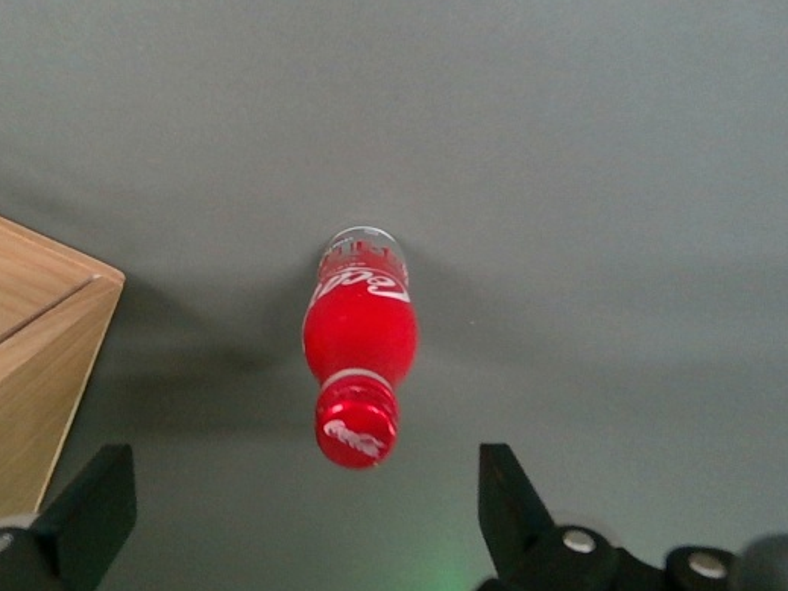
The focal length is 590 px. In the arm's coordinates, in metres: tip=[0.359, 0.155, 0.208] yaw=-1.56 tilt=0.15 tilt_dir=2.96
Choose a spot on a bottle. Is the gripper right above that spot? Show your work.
Bottle: at (360, 338)
Where the gripper would land: (320, 320)
Gap right in the image ≈ 0.017 m
Gap up in the image ≈ -0.001 m
Image right, in the arm's axes = (cos(yaw), sin(yaw)) = (cos(-1.56), sin(-1.56)) = (0.011, -1.000)
Image up, in the arm's axes = (-sin(yaw), cos(yaw)) = (1.000, 0.011)
Move = gap right × image right + gap up × image up = 0.017 × (0.011, -1.000) + (-0.001) × (1.000, 0.011) = (-0.001, -0.017) m
New position = tip + move = (0.359, 0.155) + (-0.001, -0.017) = (0.358, 0.138) m
Distance to move = √((-0.001)² + (-0.017)²) = 0.017 m
Lined up (within 0.02 m)? 0.017 < 0.02, so yes
